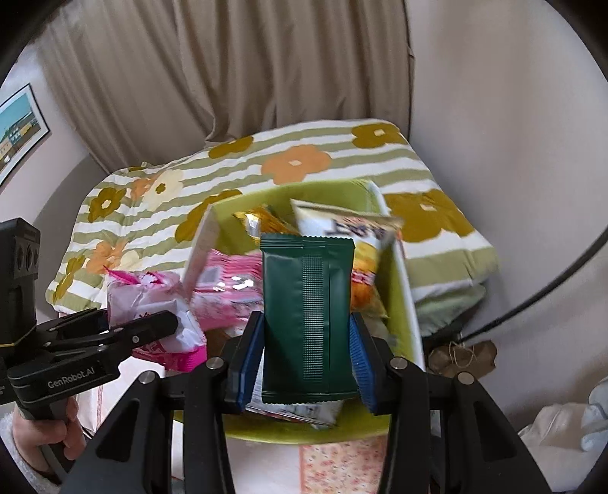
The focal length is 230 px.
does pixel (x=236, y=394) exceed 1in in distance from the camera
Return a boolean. true
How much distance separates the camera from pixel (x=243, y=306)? 0.234m
